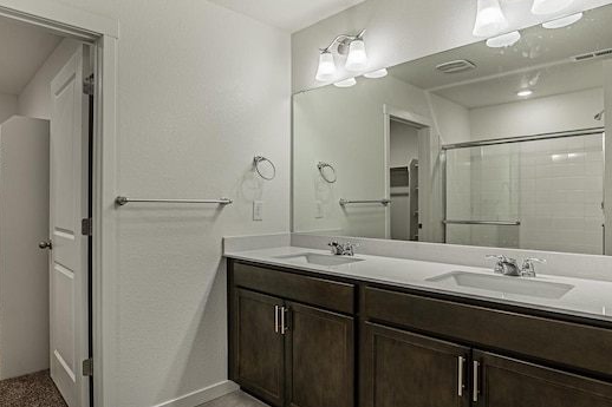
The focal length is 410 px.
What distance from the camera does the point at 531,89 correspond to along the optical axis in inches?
76.1

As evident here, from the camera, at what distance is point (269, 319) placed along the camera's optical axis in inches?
87.4

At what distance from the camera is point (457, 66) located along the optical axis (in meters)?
2.13

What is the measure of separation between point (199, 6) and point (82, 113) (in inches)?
36.7

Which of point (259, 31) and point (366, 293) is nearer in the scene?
point (366, 293)

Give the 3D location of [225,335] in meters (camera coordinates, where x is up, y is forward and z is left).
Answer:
(-0.82, 2.51, 0.51)

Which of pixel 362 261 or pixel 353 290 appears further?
pixel 362 261

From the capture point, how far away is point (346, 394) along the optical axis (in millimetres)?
1844

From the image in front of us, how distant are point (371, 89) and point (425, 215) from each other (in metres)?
0.83

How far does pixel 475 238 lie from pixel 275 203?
4.22ft

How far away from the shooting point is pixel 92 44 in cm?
200

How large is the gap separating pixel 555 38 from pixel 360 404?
1805mm

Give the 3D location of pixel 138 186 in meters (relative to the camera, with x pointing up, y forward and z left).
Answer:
(0.09, 2.09, 0.88)

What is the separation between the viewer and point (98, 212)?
1.96 m

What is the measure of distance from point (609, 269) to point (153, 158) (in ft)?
7.07

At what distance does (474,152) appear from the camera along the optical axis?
6.96 feet

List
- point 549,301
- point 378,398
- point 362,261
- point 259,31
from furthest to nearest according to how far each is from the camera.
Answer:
point 259,31 → point 362,261 → point 378,398 → point 549,301

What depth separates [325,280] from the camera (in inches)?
76.4

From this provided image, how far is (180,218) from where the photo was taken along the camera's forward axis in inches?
89.7

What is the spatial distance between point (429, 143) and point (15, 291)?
2.87 meters

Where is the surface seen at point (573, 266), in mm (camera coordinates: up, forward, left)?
(-267, 1802, -1132)

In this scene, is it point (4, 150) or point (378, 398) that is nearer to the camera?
point (378, 398)

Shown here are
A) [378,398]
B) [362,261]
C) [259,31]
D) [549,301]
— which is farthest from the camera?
[259,31]
